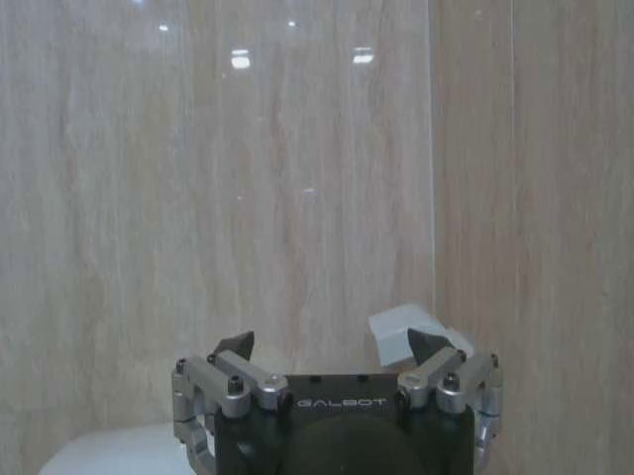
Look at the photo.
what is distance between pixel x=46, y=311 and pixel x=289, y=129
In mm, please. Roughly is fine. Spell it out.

five hundred thirty-five millimetres

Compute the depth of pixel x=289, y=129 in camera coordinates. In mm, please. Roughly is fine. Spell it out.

six hundred sixteen millimetres

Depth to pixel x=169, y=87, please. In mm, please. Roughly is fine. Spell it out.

six hundred four millimetres

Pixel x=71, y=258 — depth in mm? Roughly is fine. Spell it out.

six hundred nine millimetres

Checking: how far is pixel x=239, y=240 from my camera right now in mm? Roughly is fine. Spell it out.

six hundred nineteen millimetres

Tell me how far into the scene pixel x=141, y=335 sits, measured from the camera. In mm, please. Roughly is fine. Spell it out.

six hundred nineteen millimetres

